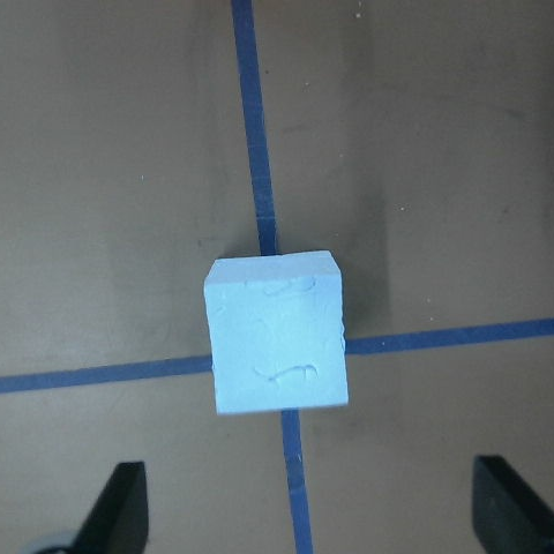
Please tell me how far I should go up or down in the end effector's frame to center on the block. Give it in centimeters.
Answer: Measured in the wrist cam image, the block's vertical distance from the end effector's aim line is 3.9 cm up.
Which direction and how far sideways to align the fingertips with the block? Give it in centimeters.
Answer: Compared with the fingertips, the block sits off to the side by 1.0 cm left.
How far ahead of the fingertips is the block, measured along the gripper's pointing direction? Give it in centimeters.
Answer: Along the tool axis, the block sits beyond the tool tip by 7.4 cm.
